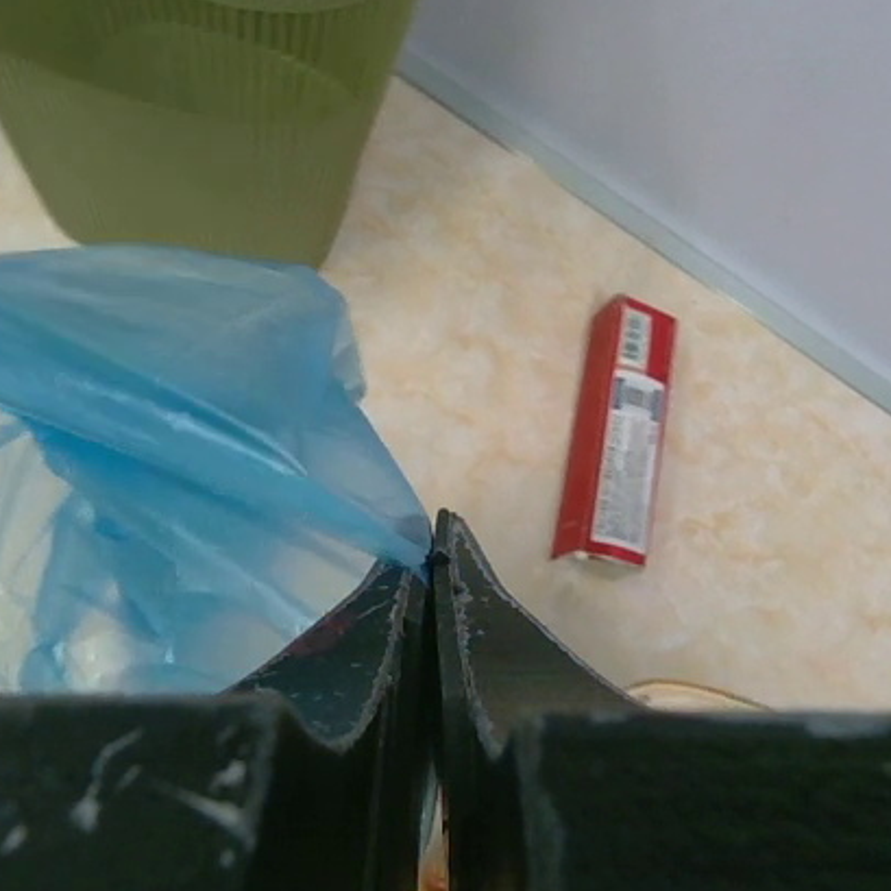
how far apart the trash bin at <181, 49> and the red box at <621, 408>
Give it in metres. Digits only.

0.341

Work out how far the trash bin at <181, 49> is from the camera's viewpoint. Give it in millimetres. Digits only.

338

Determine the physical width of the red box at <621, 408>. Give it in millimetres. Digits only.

58

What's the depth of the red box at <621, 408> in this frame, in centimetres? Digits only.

55.9

